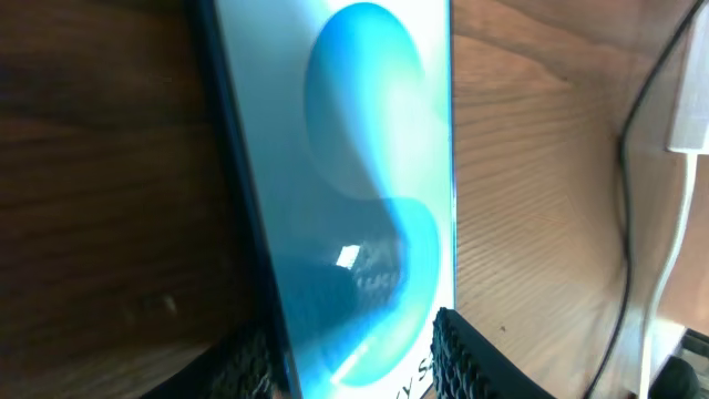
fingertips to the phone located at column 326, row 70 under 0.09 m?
Yes.
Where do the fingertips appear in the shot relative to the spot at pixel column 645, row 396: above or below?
Above.
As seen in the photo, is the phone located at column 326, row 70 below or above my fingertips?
Above.
